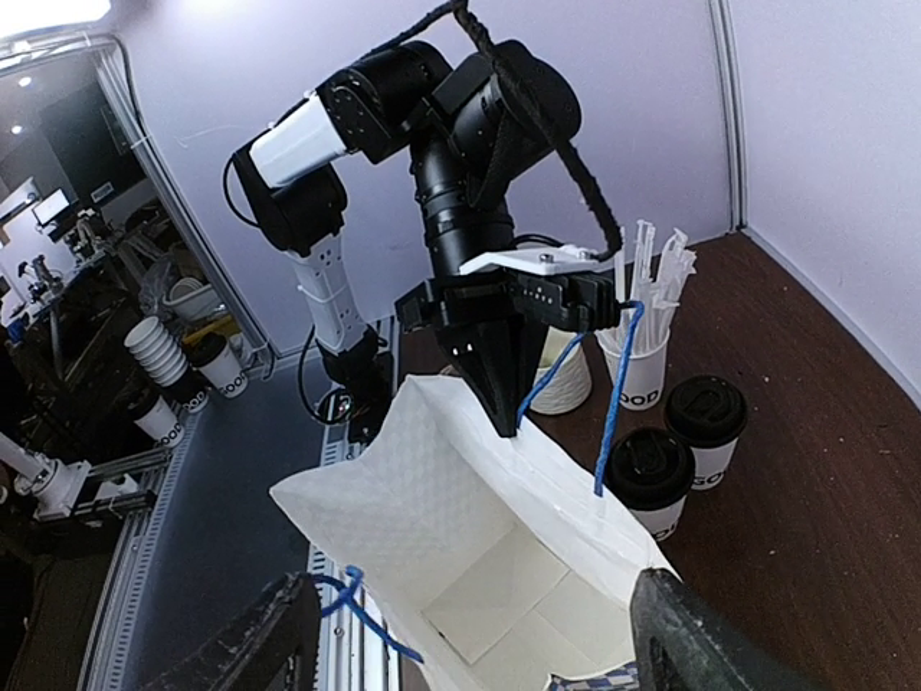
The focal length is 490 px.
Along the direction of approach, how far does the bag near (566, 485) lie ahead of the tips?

16.2 cm in the pointing direction.

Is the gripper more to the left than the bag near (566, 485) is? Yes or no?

Yes.

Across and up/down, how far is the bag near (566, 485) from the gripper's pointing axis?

Go 5.7 cm to the right and 10.6 cm down.

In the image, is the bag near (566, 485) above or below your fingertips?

In the image, the bag near (566, 485) is above the fingertips.

